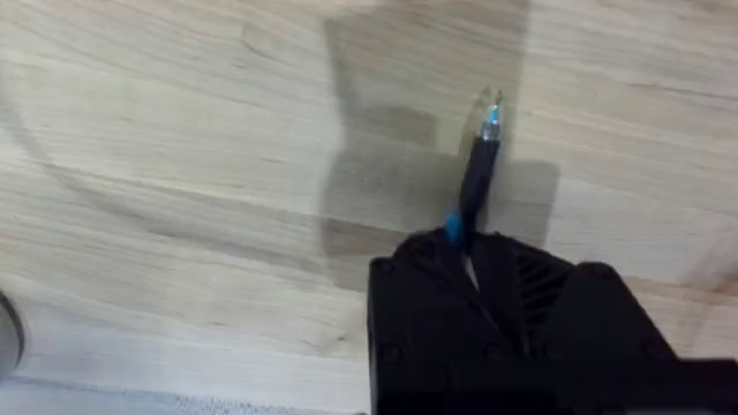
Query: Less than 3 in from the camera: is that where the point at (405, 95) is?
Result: nope
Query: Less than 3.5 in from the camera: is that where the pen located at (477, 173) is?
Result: nope
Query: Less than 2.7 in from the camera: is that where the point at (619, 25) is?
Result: nope
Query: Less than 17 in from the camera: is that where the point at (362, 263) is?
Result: yep
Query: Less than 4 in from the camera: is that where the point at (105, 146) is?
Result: nope
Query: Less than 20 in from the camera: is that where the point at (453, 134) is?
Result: yep
